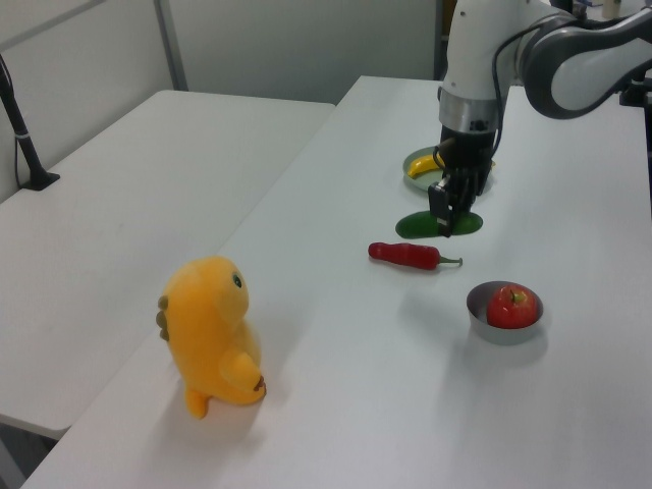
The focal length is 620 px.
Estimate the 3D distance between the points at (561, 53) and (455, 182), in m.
0.246
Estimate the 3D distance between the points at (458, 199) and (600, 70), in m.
0.272
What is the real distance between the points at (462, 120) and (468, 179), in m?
0.103
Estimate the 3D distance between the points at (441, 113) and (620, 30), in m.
0.243
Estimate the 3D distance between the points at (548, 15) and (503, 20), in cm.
6.5
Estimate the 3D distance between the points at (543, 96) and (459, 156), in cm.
16.4
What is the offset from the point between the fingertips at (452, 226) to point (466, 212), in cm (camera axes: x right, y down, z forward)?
2.0, -2.2, -0.2
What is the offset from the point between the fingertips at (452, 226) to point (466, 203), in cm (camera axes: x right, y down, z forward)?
1.9, -3.6, -0.9
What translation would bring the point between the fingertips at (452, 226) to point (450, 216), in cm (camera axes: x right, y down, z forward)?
-1.3, -1.4, -5.1
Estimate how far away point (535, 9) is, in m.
0.771
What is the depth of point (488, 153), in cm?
87.5
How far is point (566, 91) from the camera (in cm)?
71.0
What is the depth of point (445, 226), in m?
0.941
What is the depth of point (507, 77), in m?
0.816
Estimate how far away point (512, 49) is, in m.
0.787
